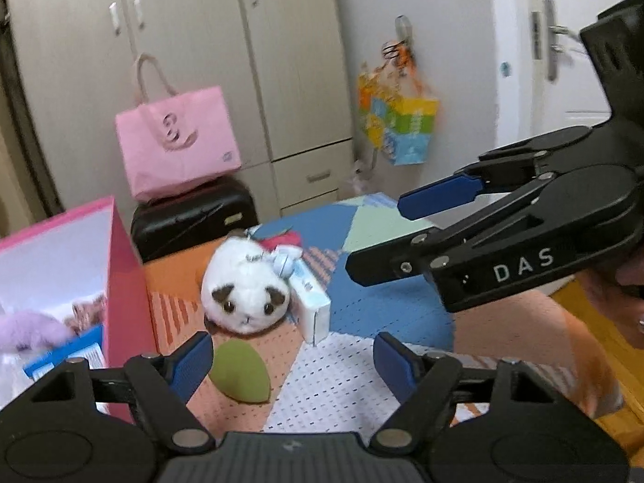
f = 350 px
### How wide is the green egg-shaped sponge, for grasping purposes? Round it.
5 cm

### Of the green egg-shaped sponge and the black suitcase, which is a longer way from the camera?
the black suitcase

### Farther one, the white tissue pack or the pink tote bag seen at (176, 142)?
the pink tote bag

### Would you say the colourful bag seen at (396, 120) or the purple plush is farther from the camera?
the colourful bag

